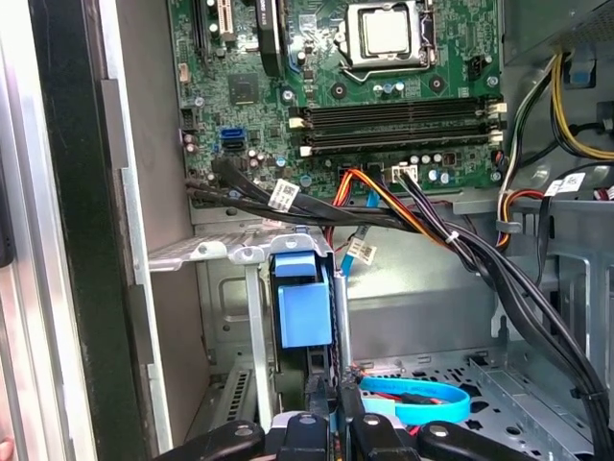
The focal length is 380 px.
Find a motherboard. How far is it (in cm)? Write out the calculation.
Pixel: (301, 91)
Endpoints: (178, 98), (500, 98)
Apparent size = 500 − 178 = 322 px
Real size ≈ 24.0 cm
Depth = focal length × real size / apparent size = 380 × 24.0 / 322 = 28.3 cm
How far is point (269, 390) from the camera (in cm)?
16.6
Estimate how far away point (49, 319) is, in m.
0.317
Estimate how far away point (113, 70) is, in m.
0.136
